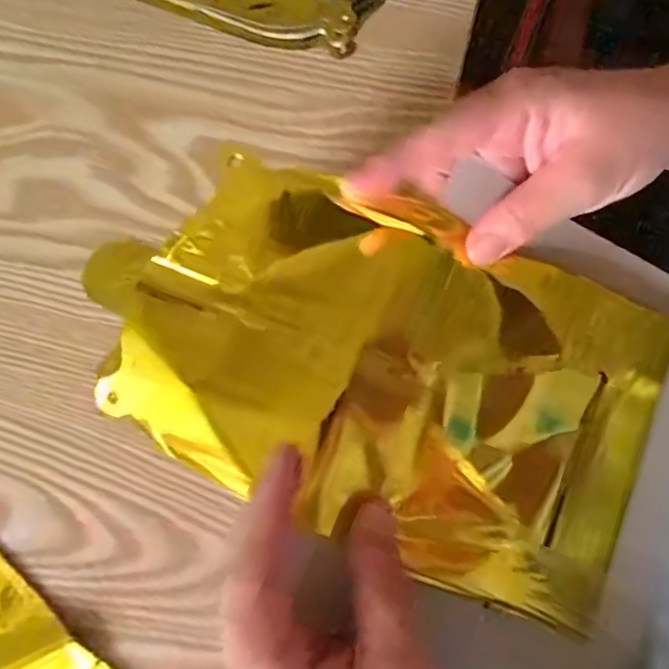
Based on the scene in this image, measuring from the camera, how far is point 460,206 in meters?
0.266

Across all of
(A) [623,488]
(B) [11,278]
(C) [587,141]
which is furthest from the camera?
(B) [11,278]

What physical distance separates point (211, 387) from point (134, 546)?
123 millimetres

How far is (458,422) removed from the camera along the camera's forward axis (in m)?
0.244

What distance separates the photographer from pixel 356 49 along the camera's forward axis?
0.357 meters

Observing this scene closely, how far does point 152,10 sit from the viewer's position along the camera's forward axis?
1.248 ft

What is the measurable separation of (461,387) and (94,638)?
208 millimetres

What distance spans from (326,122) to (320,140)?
0.013 m

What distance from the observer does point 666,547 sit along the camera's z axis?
26.2cm

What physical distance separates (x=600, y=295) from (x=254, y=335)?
15.3 centimetres

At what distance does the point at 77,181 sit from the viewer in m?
0.361

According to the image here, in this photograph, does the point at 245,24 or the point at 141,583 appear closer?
the point at 141,583

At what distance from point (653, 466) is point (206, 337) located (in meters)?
0.208

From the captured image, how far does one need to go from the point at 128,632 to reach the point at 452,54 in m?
0.351

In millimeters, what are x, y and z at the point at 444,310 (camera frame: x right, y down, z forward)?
(47, -11, 249)

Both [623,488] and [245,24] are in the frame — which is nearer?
[623,488]

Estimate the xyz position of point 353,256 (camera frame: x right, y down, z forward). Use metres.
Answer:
(0.009, -0.033, 0.247)

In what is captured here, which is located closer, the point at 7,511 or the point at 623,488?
the point at 623,488

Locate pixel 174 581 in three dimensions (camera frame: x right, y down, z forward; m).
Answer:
(-0.073, 0.114, 0.309)

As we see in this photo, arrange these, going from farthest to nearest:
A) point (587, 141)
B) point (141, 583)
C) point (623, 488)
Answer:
point (141, 583), point (623, 488), point (587, 141)

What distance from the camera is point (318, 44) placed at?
36.0cm

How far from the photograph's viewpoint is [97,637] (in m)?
0.309

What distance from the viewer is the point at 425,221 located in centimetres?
24.9
